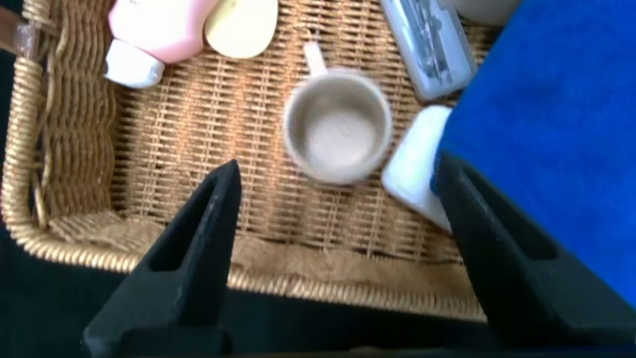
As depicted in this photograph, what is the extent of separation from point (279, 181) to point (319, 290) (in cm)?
8.2

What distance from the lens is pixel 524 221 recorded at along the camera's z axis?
0.272 feet

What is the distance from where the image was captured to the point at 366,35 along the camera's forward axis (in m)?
0.202

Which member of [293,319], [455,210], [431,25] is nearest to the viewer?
[455,210]

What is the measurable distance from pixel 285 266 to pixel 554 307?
116 millimetres

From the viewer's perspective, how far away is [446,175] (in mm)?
111

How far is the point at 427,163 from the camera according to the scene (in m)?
0.179

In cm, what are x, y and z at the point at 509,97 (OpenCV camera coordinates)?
(9.3, -3.8, 15.0)

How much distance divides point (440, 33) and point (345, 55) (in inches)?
2.24

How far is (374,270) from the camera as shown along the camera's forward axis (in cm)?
18.0

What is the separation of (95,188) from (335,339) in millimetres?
175

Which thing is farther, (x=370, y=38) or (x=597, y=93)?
(x=370, y=38)

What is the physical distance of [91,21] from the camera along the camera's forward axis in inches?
6.59

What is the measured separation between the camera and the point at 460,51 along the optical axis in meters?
0.186

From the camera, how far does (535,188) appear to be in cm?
13.6

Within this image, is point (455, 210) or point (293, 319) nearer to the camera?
point (455, 210)

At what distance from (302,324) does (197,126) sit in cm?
14.5

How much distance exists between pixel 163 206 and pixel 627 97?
9.37 inches

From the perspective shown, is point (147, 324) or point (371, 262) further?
point (371, 262)

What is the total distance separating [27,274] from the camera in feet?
0.683

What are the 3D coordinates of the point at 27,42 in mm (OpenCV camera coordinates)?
(-124, -59, 139)

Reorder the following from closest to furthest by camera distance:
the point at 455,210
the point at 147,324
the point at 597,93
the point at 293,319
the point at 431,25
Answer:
the point at 147,324
the point at 455,210
the point at 597,93
the point at 431,25
the point at 293,319

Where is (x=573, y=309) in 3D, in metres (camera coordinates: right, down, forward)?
(0.050, 0.025, 0.061)
